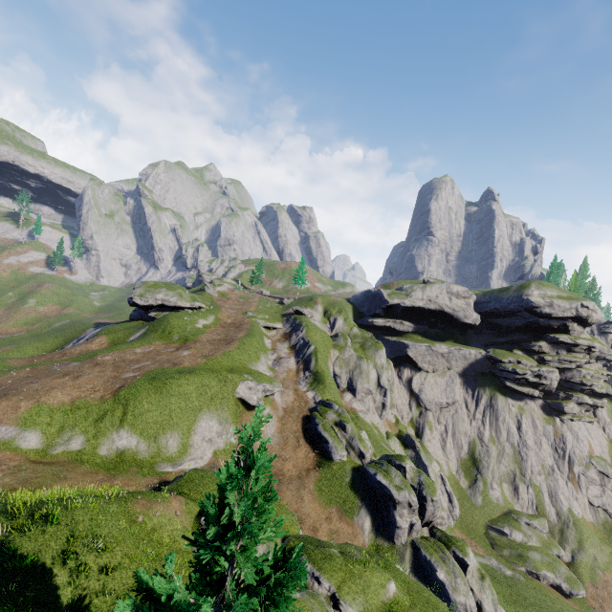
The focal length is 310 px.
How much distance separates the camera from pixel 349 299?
7675cm

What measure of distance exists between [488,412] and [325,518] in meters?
45.8

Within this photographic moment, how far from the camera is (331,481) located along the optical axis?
98.7 feet

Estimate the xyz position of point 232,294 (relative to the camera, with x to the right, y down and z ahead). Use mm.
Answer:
(-17078, -2791, 71438)

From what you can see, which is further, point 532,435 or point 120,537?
point 532,435

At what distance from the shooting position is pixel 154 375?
32125 mm

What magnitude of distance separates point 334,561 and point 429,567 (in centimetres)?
1368

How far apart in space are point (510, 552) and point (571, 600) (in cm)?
760

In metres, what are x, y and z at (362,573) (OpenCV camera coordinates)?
(3.02, 14.19, 16.25)

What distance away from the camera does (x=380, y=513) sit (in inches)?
1099

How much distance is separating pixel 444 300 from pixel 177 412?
181ft

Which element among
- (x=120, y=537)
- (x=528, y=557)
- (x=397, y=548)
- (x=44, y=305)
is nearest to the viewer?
(x=120, y=537)

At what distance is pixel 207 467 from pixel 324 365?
871 inches

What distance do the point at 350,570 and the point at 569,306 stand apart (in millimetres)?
64765

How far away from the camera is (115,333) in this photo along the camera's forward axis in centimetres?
4781

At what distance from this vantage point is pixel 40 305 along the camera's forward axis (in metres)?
74.4

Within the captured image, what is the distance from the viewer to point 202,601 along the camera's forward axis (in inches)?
216

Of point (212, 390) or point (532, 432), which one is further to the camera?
point (532, 432)

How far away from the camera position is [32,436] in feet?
80.3

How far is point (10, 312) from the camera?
70.0 meters

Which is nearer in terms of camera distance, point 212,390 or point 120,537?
point 120,537

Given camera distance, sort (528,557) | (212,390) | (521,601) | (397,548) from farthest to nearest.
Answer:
(528,557), (521,601), (212,390), (397,548)

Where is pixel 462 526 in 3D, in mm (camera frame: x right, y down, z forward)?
(24206, 34125, 47375)
